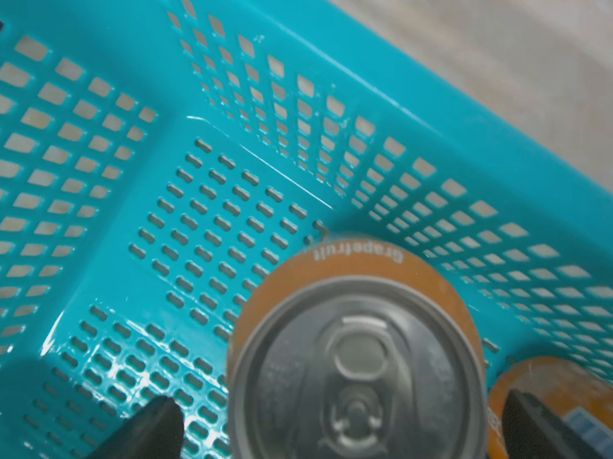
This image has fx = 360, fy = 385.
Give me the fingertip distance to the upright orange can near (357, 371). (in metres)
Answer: Approximately 0.022 m.
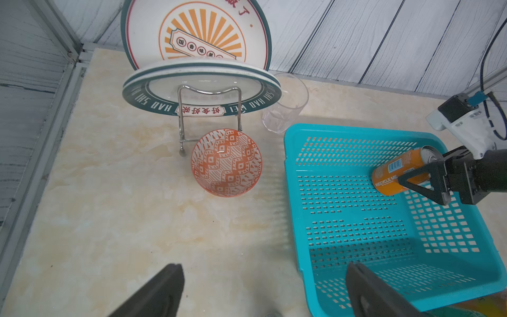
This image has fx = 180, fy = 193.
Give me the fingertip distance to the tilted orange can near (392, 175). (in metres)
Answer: Approximately 0.374 m.
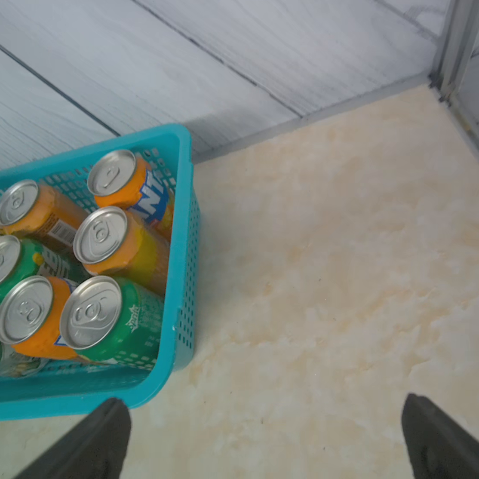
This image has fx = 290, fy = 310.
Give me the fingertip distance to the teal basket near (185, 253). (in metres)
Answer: Approximately 0.178 m.
